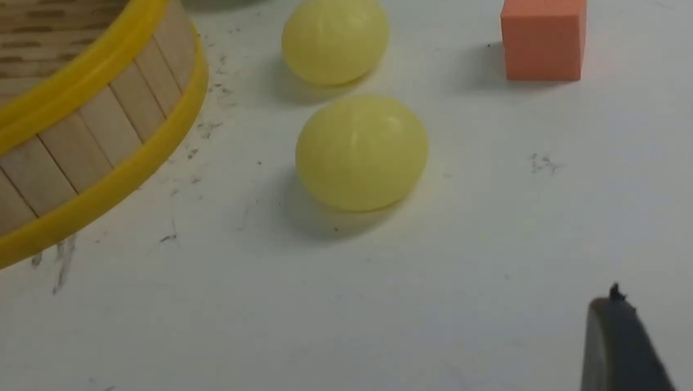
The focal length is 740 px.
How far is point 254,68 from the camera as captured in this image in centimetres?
39.9

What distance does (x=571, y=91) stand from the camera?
0.324 m

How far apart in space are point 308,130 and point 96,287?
4.26 inches

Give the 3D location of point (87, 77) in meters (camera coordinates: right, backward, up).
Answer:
(-0.105, -0.313, 0.048)

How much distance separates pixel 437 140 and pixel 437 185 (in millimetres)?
27

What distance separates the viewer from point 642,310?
0.794 feet

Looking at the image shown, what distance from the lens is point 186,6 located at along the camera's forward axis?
46.2 centimetres

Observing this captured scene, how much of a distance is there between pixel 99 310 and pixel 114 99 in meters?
0.089

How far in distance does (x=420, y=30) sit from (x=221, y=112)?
110 mm

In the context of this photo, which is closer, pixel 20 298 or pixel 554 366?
pixel 554 366

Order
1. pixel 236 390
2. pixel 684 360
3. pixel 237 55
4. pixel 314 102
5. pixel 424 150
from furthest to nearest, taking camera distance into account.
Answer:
pixel 237 55
pixel 314 102
pixel 424 150
pixel 236 390
pixel 684 360

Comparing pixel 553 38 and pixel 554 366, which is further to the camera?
pixel 553 38

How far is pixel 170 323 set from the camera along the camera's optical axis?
0.955 feet

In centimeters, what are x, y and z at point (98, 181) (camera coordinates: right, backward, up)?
(-10.8, -33.7, 0.6)

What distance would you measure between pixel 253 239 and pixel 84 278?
0.072 meters

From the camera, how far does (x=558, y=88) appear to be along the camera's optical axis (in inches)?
12.88

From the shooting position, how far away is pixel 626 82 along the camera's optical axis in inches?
12.55

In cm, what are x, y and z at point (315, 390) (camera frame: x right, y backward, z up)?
(-1.0, -25.4, -6.5)

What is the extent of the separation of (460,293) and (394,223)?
1.76 inches

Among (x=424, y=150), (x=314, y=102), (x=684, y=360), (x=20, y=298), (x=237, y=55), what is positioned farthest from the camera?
(x=237, y=55)

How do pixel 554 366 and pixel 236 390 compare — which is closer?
pixel 554 366

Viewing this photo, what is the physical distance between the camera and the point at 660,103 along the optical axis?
30.6 centimetres

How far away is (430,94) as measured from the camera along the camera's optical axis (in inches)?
13.65
